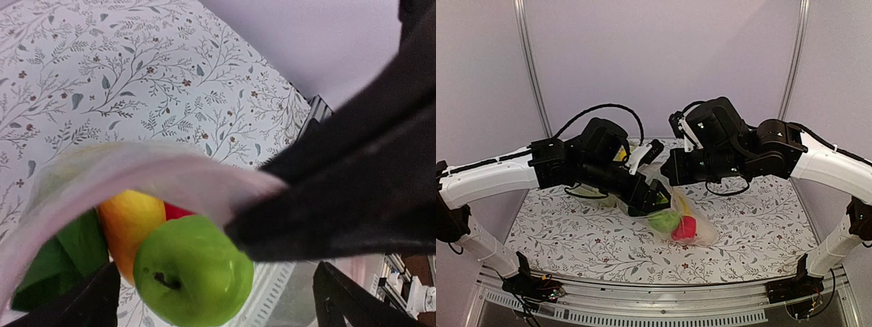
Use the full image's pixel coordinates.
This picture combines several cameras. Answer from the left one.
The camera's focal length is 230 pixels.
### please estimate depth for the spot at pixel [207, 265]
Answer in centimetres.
10.3

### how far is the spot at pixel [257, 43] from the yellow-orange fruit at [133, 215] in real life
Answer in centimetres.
59.4

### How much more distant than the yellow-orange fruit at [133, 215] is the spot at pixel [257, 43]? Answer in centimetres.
43.7

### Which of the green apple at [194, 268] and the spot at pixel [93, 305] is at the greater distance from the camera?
green apple at [194, 268]

